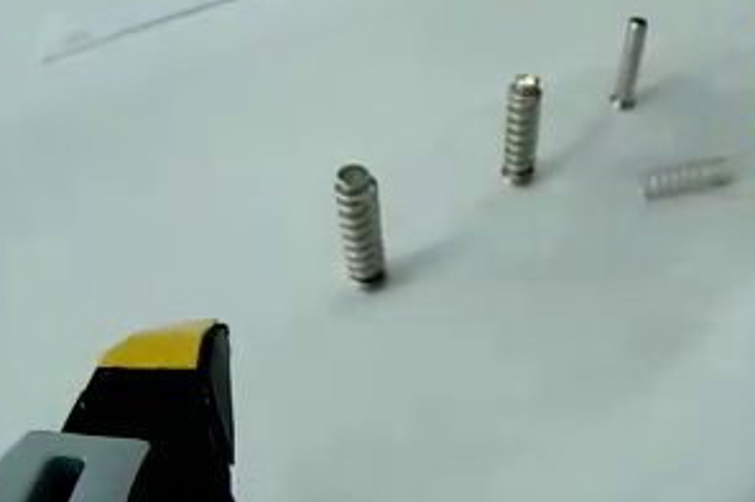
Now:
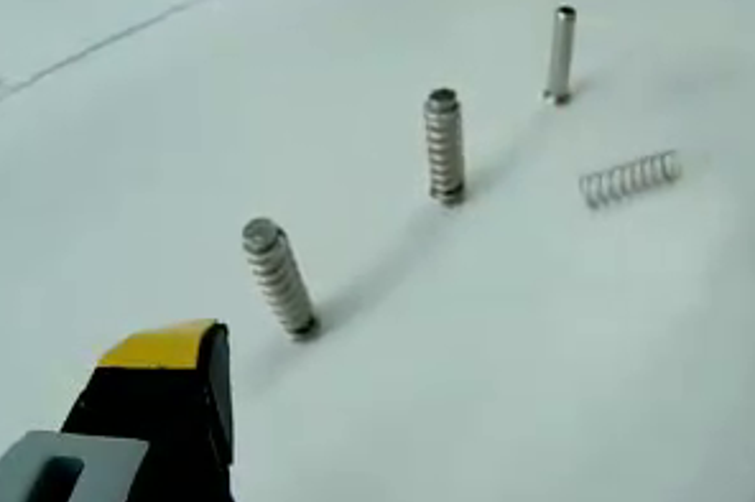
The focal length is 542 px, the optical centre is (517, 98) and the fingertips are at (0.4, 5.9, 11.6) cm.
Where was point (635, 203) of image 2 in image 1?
[689, 202]
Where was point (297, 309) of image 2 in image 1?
[370, 259]
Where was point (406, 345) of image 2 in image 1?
[470, 305]
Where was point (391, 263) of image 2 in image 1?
[459, 234]
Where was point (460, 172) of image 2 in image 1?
[533, 155]
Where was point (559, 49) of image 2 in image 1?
[628, 57]
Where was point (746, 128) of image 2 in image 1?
out of view
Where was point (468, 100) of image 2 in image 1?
[538, 97]
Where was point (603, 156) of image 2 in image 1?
[662, 157]
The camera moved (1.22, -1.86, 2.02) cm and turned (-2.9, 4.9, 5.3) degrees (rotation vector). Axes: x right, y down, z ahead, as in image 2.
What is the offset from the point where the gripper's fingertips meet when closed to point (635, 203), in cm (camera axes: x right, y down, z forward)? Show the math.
Match in image 1: (689, 202)
Lens distortion: small
Corrected for the turn = (689, 202) rotated by (2.9, -4.9, -5.3) degrees = (645, 158)
Shift in y = 158 - 203 = -45 px
Pixels from centre = 158 - 98 = 60 px
Depth = (focal length · move down - pixels from centre · move ahead) / shift = (542 · (-1.86) - 60 · 2.02) / (-45) = (-1008.12 - 121.2) / (-45) = -1129.32 / (-45) = 25.1 cm
Right of the camera ≈ 5.6 cm
Down from the camera ≈ 5.0 cm
From the fingertips = (right, down, depth) - fingertips = (5.6, 5.0, 25.1) - (0.4, 5.9, 11.6) = (5.2, -0.9, 13.5) cm
Between the fingers? no
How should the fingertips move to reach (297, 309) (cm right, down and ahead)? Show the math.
Match in image 1: (370, 259)
Lens distortion: too large to triangulate
Depth ≈ 17.6 cm
Right of the camera ≈ -8.1 cm
Down from the camera ≈ 7.8 cm
From the fingertips = (right, down, depth) - fingertips = (-8.1, 7.8, 17.6) - (0.4, 5.9, 11.6) = (-8.5, 1.9, 6.0) cm
Between the fingers? no
